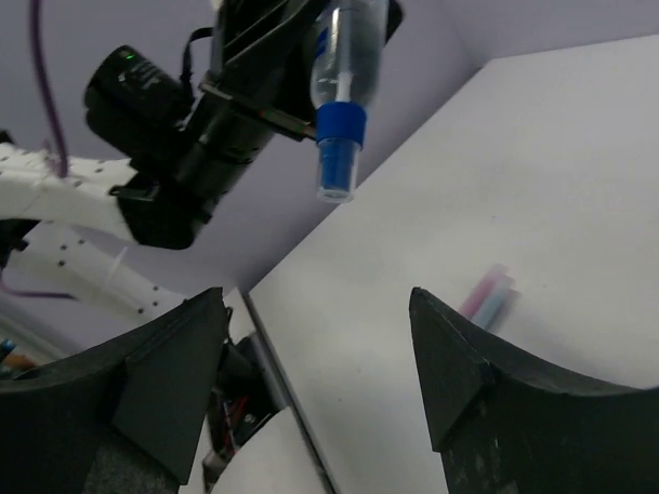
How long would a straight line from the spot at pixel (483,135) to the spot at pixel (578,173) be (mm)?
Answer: About 223 mm apart.
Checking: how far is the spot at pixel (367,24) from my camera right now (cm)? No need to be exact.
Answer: Approximately 19 cm.
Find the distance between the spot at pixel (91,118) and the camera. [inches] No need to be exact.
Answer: I'd say 12 in.
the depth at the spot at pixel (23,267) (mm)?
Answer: 469 mm.
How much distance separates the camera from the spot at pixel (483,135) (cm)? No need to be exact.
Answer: Estimated at 68 cm.
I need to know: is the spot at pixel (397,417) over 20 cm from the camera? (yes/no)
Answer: yes
